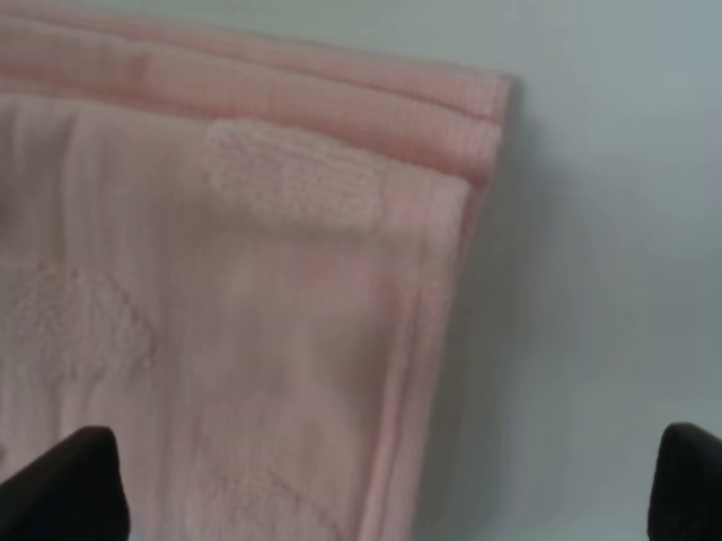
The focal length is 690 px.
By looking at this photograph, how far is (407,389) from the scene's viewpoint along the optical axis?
156 millimetres

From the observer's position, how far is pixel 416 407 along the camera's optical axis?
0.16 meters

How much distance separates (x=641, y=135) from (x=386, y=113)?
0.05m

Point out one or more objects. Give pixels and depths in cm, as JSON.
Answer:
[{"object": "pink towel", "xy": [247, 316], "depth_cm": 15.5}]

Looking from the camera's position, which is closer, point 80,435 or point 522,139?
point 80,435

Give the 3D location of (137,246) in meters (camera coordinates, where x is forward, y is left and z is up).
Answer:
(0.153, 0.050, 0.006)

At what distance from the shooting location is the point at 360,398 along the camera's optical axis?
158mm

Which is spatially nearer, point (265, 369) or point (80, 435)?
point (80, 435)

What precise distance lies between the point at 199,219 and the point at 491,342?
0.07 meters

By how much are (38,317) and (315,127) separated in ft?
0.26

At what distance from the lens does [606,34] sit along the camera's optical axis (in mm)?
141

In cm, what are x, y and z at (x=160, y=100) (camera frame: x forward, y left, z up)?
(15.1, 4.4, 3.7)

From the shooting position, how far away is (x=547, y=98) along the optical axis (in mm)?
146

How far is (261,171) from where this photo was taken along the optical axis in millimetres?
145

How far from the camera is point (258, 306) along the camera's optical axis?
154 mm

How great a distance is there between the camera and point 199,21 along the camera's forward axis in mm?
149

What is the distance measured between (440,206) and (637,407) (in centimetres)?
7.3
